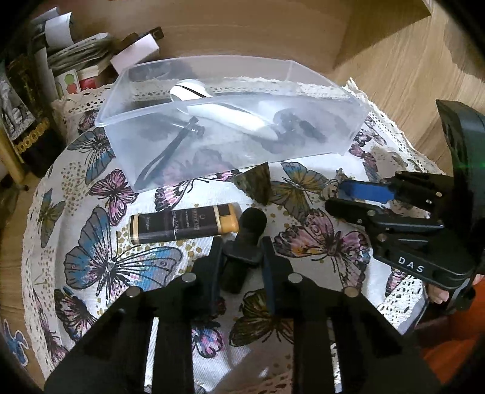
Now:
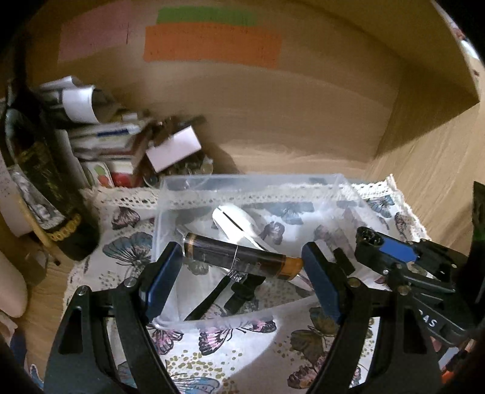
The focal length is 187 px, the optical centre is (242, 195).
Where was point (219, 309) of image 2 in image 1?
[178, 164]
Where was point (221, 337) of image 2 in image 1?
[180, 189]
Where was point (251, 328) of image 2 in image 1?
[214, 178]
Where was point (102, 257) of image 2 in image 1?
[66, 153]
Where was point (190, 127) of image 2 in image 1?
[150, 34]
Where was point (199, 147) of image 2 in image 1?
[157, 48]
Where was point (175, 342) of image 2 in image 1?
[128, 205]
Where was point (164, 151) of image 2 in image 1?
[126, 55]
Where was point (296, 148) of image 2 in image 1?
[251, 54]
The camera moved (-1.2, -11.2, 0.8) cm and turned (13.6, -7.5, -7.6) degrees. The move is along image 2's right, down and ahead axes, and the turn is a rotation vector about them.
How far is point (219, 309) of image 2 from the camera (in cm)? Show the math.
In image 1: (178, 164)
Lens distortion: too large to triangulate
Depth by eye ≈ 16.4 cm
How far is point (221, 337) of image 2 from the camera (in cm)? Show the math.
In image 1: (180, 189)
Lens distortion: too large to triangulate
Depth by eye ≈ 14.2 cm
